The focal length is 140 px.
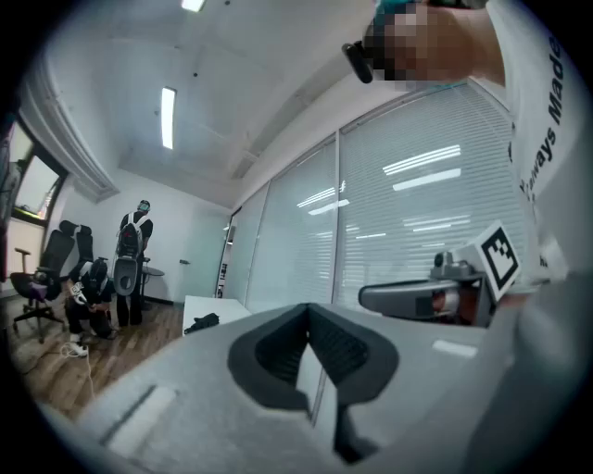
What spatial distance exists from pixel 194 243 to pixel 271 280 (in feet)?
8.259

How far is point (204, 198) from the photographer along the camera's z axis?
2.886 m

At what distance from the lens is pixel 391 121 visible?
2.196 feet

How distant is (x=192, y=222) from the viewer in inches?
104.34

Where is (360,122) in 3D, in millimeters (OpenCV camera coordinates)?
(479, -885, 860)

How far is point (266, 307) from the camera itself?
3.599ft

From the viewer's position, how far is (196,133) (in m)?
1.970

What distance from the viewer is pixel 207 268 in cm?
273.9

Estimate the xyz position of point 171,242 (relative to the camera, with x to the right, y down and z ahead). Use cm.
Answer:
(-265.1, 12.7, 232.0)

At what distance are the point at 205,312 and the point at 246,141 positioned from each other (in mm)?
2757

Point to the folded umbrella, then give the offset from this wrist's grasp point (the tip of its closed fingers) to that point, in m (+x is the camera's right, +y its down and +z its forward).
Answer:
(200, 322), offset (-0.610, 0.477, 0.558)

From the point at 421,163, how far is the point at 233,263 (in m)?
2.437

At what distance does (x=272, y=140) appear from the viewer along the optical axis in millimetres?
2247

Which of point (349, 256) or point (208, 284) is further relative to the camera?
point (208, 284)

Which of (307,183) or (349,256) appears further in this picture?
(307,183)

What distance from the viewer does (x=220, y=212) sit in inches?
121.96

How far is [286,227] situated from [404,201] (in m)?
0.898

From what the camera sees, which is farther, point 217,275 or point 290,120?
point 217,275
